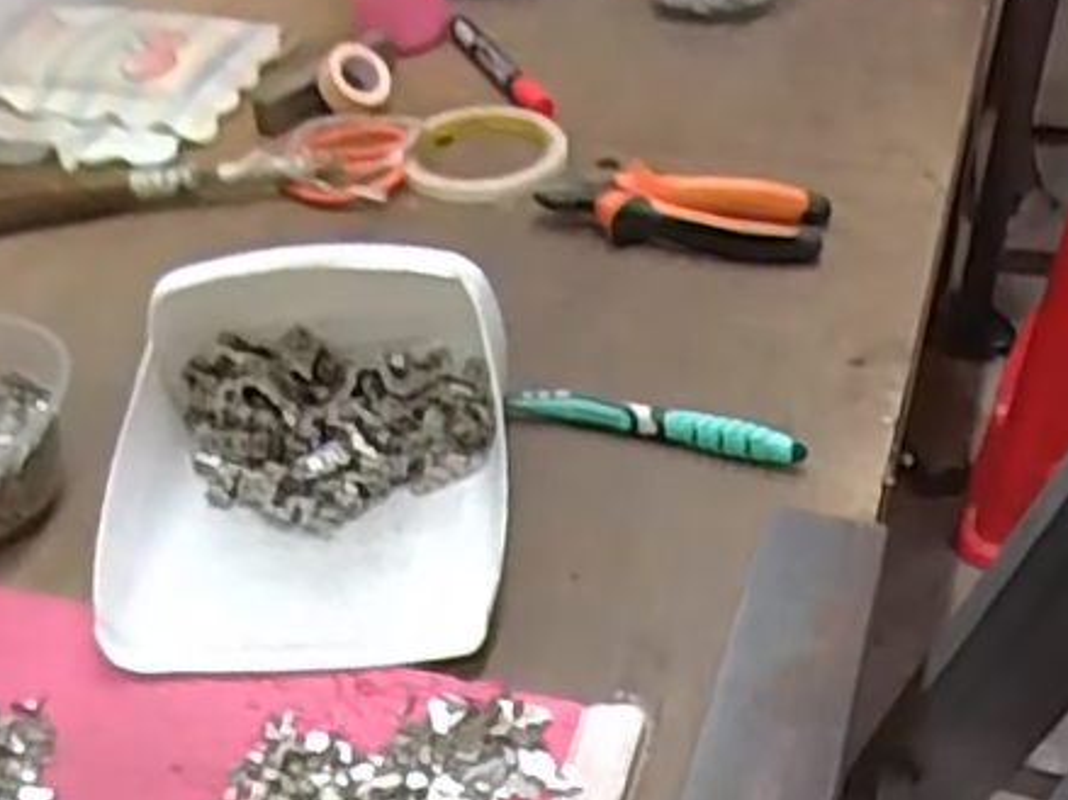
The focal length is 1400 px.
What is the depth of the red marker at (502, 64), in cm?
89.2
